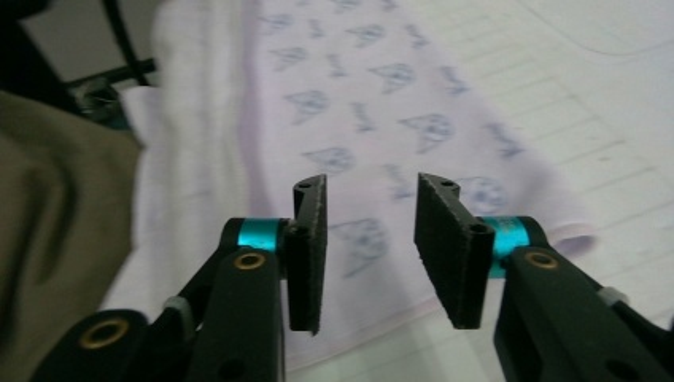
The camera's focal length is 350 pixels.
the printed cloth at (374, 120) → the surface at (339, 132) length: 0.023 meters.
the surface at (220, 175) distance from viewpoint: 0.209 meters.
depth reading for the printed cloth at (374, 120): 0.215 meters.
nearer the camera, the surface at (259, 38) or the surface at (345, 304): The surface at (345, 304).
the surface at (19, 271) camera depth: 0.222 meters.
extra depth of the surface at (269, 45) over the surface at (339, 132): 0.062 meters.
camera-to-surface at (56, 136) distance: 0.282 meters.
